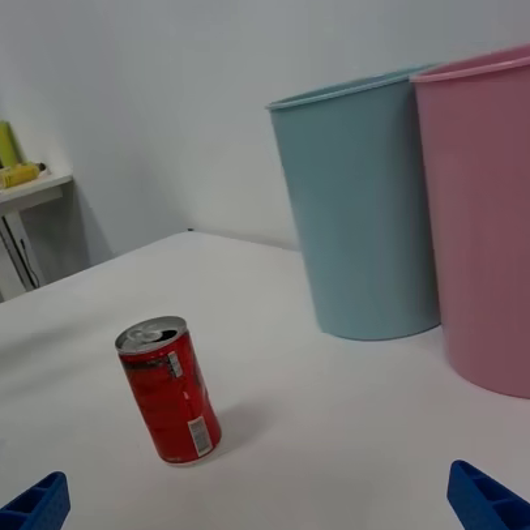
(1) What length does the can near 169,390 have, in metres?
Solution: Approximately 0.110 metres
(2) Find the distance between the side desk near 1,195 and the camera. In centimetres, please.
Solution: Approximately 158.2 centimetres
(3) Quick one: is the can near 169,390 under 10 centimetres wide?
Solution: Yes
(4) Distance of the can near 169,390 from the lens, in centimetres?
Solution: Approximately 35.5 centimetres
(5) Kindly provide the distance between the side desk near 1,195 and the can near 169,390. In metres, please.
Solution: Approximately 1.504 metres
